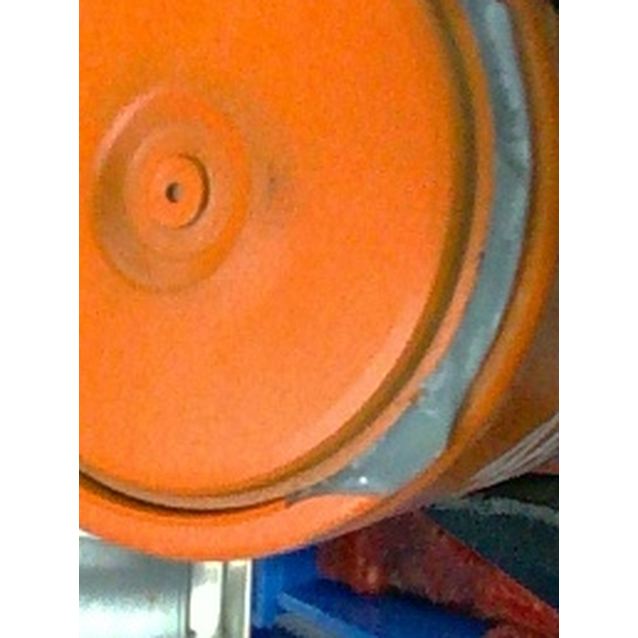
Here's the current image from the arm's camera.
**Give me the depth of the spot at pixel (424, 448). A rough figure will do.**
0.06 metres.

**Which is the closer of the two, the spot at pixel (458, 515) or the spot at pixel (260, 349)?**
The spot at pixel (260, 349).

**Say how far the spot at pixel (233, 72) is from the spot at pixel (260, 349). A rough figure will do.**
0.02 metres.

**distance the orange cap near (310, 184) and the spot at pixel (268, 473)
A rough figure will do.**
0.02 metres.

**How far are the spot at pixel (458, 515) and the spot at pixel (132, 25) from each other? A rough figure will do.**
0.05 metres.

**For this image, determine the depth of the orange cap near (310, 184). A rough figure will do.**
0.06 metres.

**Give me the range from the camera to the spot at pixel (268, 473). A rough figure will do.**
0.06 metres.

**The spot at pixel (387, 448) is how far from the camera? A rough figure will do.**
0.06 metres.

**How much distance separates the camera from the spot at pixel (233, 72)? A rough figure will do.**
0.06 metres.

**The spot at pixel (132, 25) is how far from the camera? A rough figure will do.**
0.06 metres.

